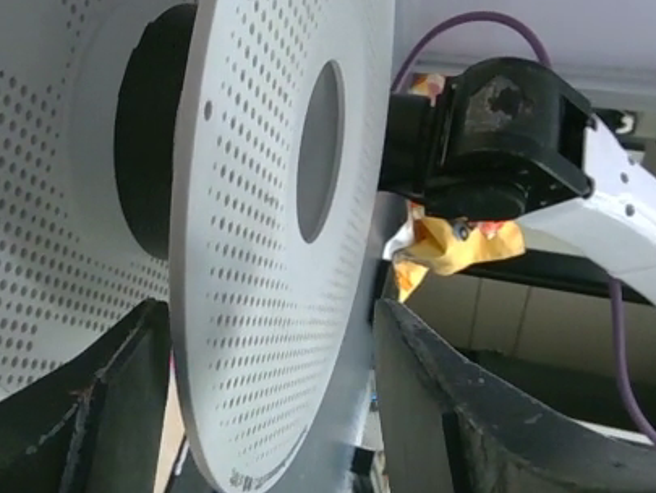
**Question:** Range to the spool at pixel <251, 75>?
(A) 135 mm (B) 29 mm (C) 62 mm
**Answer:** A

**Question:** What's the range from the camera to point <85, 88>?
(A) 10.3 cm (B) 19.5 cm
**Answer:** B

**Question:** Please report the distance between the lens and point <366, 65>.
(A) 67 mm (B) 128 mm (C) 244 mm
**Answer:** C

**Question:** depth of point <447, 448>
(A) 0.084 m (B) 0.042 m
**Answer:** A

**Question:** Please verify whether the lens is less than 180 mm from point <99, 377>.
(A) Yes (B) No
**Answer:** A

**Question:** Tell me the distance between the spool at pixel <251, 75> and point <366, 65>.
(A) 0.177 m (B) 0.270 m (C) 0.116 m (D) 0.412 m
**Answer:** C

